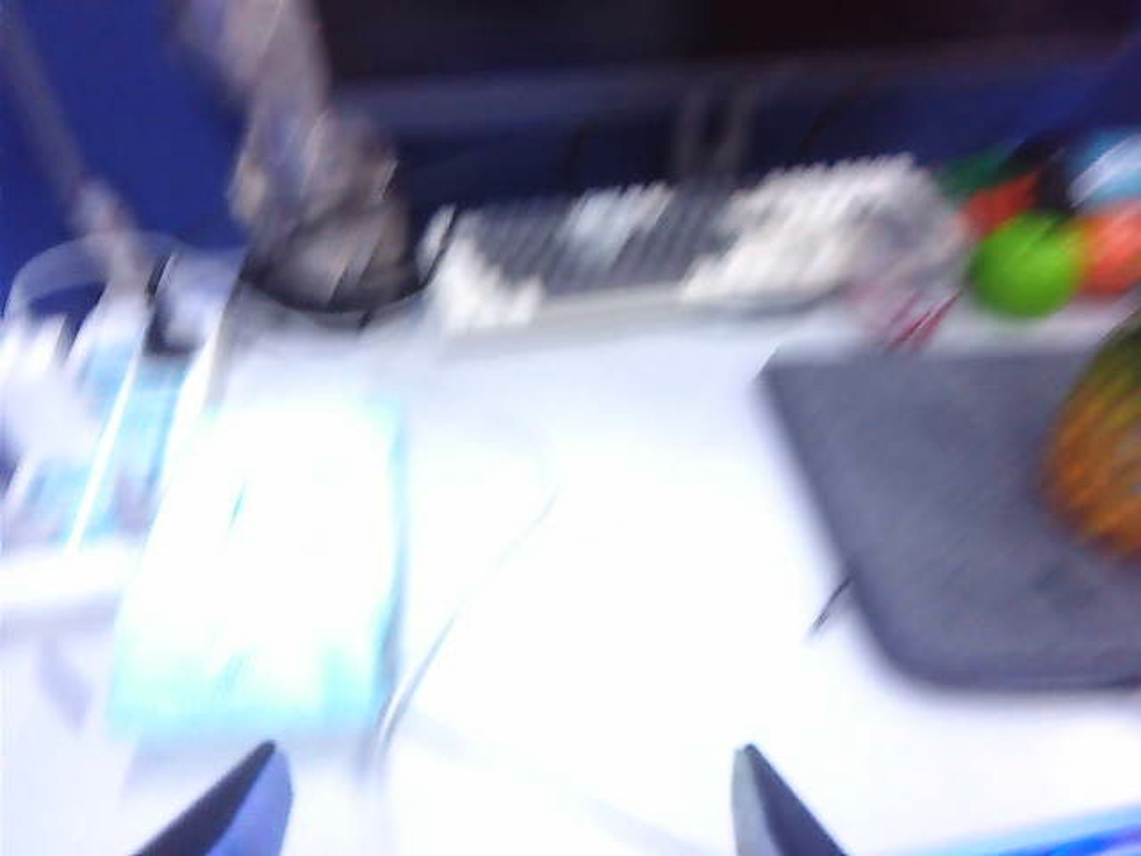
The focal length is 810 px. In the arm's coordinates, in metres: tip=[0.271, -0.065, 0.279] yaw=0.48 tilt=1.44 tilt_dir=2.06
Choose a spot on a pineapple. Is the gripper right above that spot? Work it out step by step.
Pineapple: at (1099, 457)
Where the gripper would land: below the picture
Offset right in the picture: about 0.268 m
Offset up in the picture: about 0.283 m
Picture right, in the arm's axes = (cos(yaw), sin(yaw)) = (cos(0.48), sin(0.48)) = (0.887, 0.462)
Picture up, in the arm's axes = (-sin(yaw), cos(yaw)) = (-0.462, 0.887)
Move = offset right * picture right + offset up * picture up = 0.268 * (0.887, 0.462) + 0.283 * (-0.462, 0.887) = (0.107, 0.375) m
Target = tip + move = (0.271, -0.065) + (0.107, 0.375) = (0.378, 0.310) m
Length of the move = sqrt(0.107^2 + 0.375^2) = 0.390 m
Lined up (within 0.02 m)? 0.390 >= 0.02, so no
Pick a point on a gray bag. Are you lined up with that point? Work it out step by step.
Gray bag: at (945, 518)
Where the gripper would land: below the picture
Offset right in the picture: about 0.195 m
Offset up in the picture: about 0.279 m
Picture right, in the arm's axes = (cos(yaw), sin(yaw)) = (cos(0.48), sin(0.48)) = (0.887, 0.462)
Picture up, in the arm's axes = (-sin(yaw), cos(yaw)) = (-0.462, 0.887)
Move = offset right * picture right + offset up * picture up = 0.195 * (0.887, 0.462) + 0.279 * (-0.462, 0.887) = (0.044, 0.338) m
Target = tip + move = (0.271, -0.065) + (0.044, 0.338) = (0.315, 0.273) m
Length of the move = sqrt(0.044^2 + 0.338^2) = 0.341 m
Lined up (within 0.02 m)? 0.341 >= 0.02, so no
